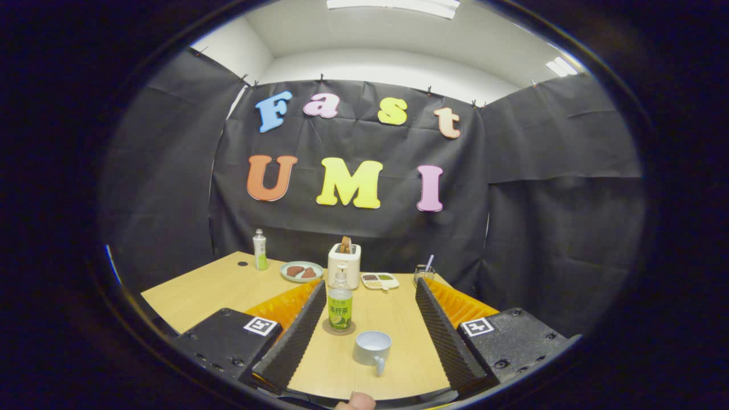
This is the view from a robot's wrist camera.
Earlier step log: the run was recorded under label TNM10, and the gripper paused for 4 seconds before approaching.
Between the divided snack dish seen at (x=379, y=280) and the point seen at (x=348, y=331), which is further from where the shot was taken? The divided snack dish.
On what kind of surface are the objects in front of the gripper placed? They are placed on a light wooden table.
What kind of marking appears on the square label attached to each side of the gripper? A black-and-white fiducial-style marker
how far is it the plate seen at (x=301, y=271) to the divided snack dish seen at (x=379, y=280)
Round it. Don't use digits. Thirty-six centimetres.
From the camera, how far is the white toaster seen at (x=344, y=263)? Round it. Don't use digits. Sixty-six centimetres.
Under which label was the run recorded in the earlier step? The run was recorded under label TNM10.
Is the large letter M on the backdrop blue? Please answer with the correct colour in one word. Yellow
Please report the distance between the lens and pixel (x=322, y=152). Round it. Don't use digits. Ninety-seven centimetres.
